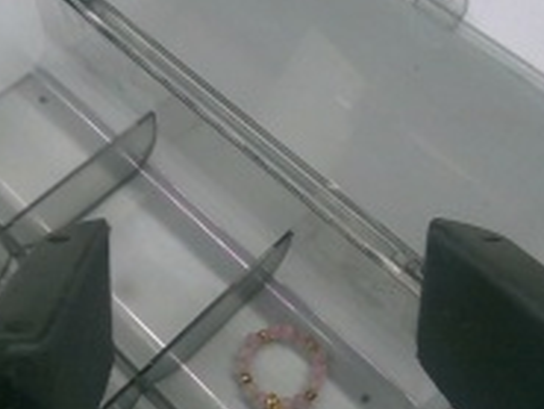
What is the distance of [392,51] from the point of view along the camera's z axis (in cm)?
25.5

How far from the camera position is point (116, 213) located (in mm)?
207

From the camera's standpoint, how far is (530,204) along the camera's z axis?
0.751 feet

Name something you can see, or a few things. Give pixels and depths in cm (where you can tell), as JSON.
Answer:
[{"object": "flat-open lid", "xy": [342, 51], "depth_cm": 25.2}, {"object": "pink bead ring", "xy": [280, 378]}]

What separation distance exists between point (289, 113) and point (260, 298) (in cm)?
7.3

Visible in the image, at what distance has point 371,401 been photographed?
18.9 cm

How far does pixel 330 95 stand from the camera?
0.242 m

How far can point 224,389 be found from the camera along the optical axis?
18.4 centimetres

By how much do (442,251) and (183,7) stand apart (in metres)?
0.190

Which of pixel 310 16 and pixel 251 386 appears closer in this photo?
pixel 251 386

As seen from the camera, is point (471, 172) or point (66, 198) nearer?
point (66, 198)

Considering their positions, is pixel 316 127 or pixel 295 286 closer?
pixel 295 286

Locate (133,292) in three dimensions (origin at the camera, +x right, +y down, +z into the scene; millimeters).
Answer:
(-43, 28, 196)

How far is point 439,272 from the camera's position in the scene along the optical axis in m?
0.098

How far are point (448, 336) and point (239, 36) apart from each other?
18.0cm

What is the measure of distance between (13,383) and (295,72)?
0.645 ft

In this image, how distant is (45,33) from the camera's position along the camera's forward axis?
0.725ft

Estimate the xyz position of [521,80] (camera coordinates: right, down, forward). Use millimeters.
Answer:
(93, -46, 255)
